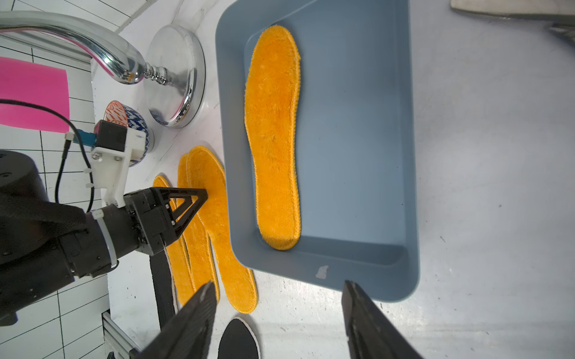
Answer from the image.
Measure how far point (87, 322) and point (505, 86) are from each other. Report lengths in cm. 99 cm
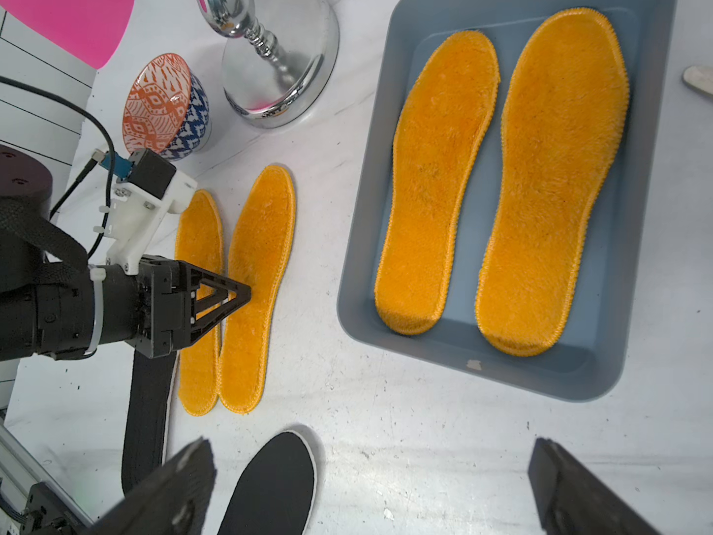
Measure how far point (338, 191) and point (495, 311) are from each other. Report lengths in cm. 18 cm
